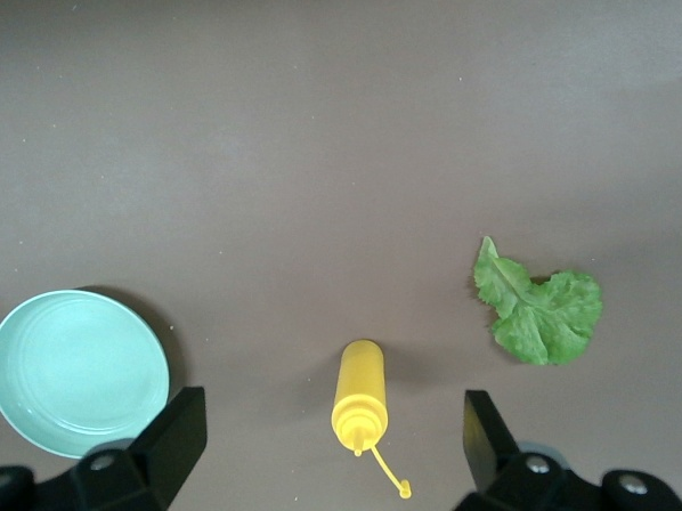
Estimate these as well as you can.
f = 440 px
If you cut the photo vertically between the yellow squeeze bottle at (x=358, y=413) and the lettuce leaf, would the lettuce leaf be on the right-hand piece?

yes

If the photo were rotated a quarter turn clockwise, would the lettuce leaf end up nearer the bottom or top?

bottom

